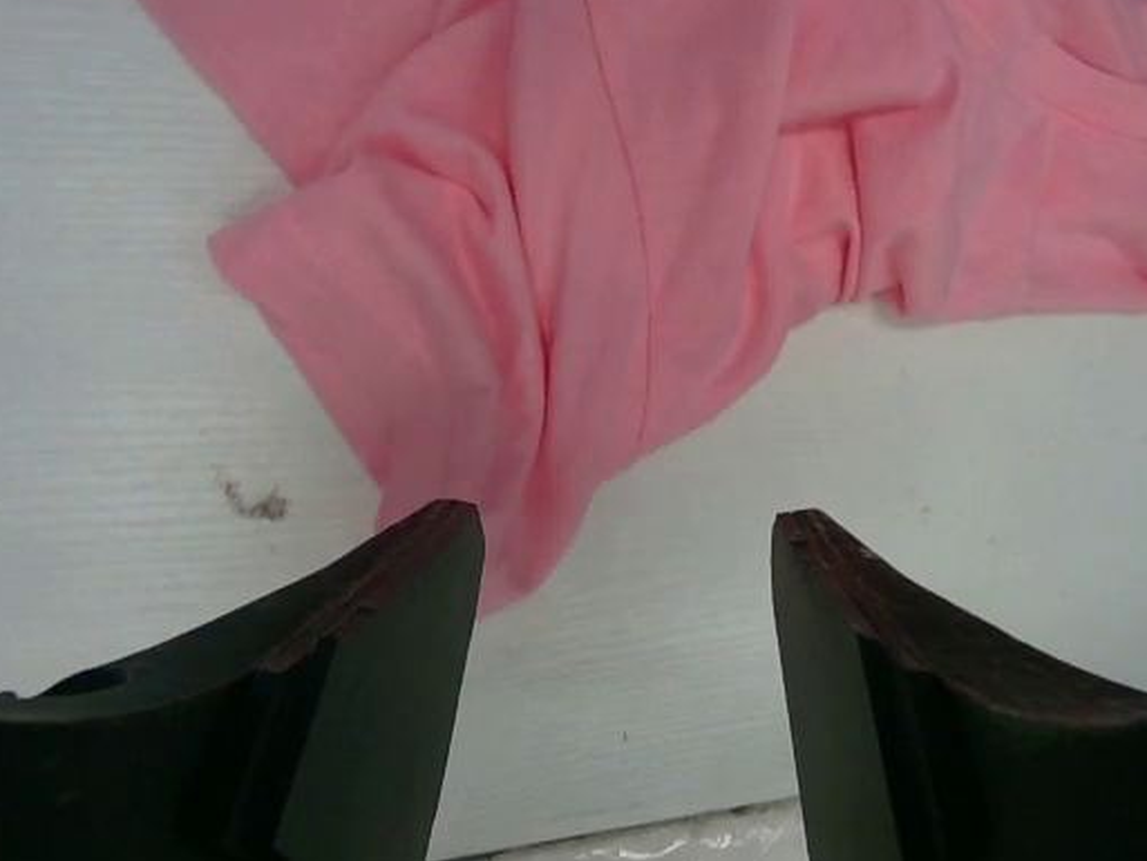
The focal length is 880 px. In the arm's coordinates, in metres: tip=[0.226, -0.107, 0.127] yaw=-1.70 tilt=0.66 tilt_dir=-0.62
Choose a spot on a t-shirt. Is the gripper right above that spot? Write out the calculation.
T-shirt: pixel (602, 124)
Spot straight below the gripper: (520, 390)
Offset right in the image ≈ 0.027 m
Offset up in the image ≈ 0.066 m
Image right, in the arm's axes = (cos(yaw), sin(yaw)) = (cos(-1.70), sin(-1.70)) = (-0.129, -0.992)
Image up, in the arm's axes = (-sin(yaw), cos(yaw)) = (0.992, -0.129)
Move = offset right * image right + offset up * image up = 0.027 * (-0.129, -0.992) + 0.066 * (0.992, -0.129) = (0.062, -0.035) m
New position = tip + move = (0.226, -0.107) + (0.062, -0.035) = (0.288, -0.142) m
Distance to move = sqrt(0.062^2 + (-0.035)^2) = 0.071 m
Lined up (within 0.02 m)? 0.071 >= 0.02, so no
